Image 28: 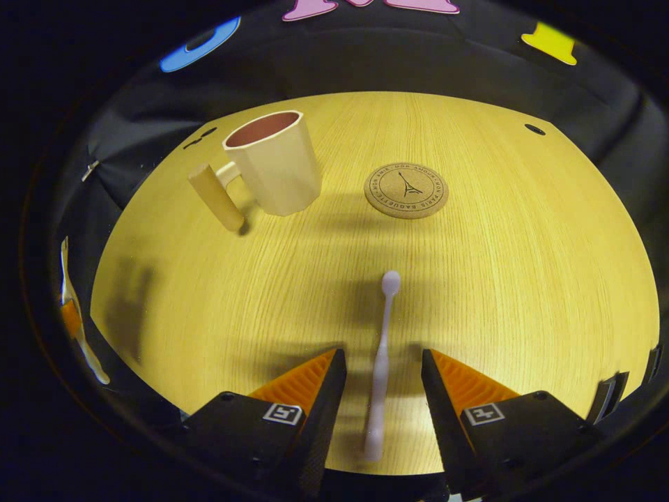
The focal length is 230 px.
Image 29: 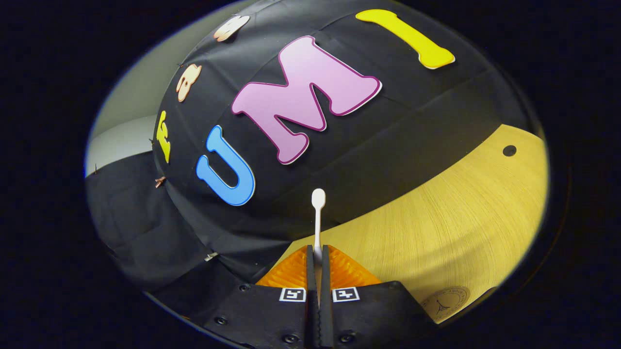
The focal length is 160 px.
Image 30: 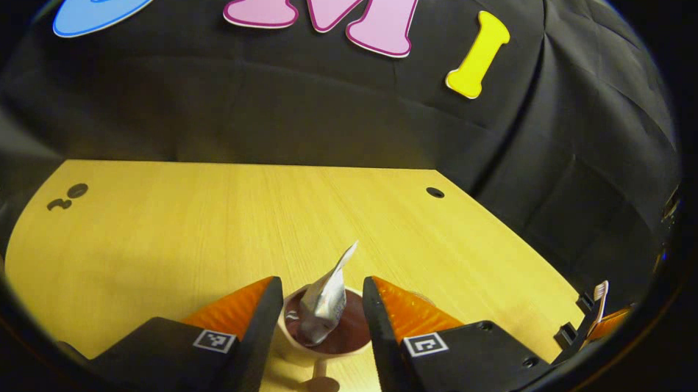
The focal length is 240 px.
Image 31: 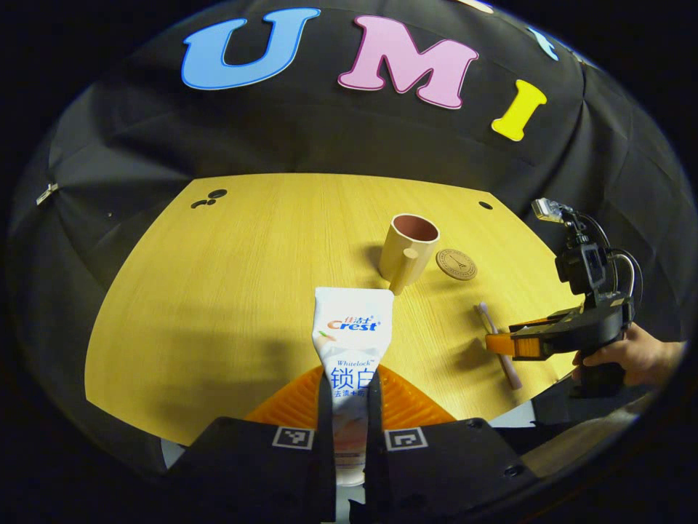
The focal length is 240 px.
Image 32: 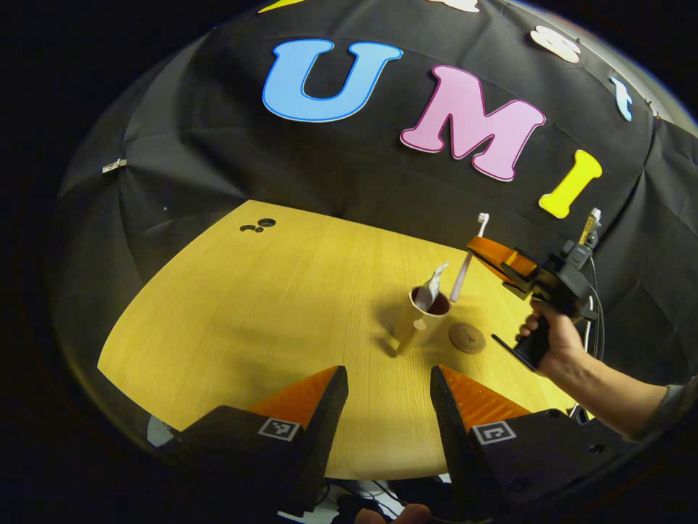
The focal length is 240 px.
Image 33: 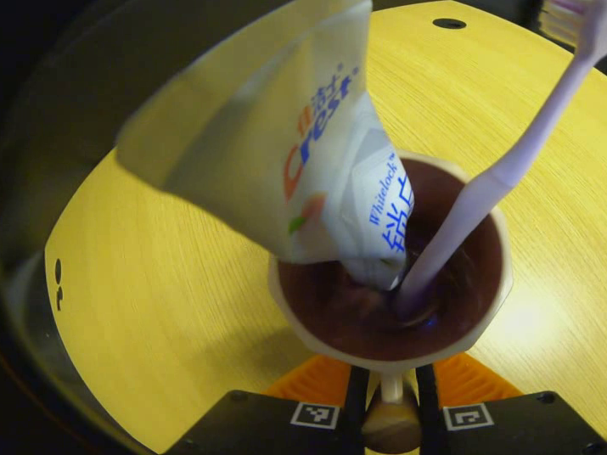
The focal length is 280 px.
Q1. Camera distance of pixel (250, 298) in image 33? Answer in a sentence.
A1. The camera is separated from pixel (250, 298) in image 33 by 20.6 centimetres.

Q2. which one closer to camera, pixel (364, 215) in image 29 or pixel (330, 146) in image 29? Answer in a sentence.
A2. In the depth comparison of pixel (364, 215) in image 29 and pixel (330, 146) in image 29, the closer one is pixel (330, 146) in image 29.

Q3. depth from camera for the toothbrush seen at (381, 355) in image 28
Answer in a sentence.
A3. The depth at the toothbrush seen at (381, 355) in image 28 is 14.5 centimetres.

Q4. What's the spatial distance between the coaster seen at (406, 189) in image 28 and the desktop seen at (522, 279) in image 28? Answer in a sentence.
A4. The actual distance between the coaster seen at (406, 189) in image 28 and the desktop seen at (522, 279) in image 28 is close to 15.7 centimetres.

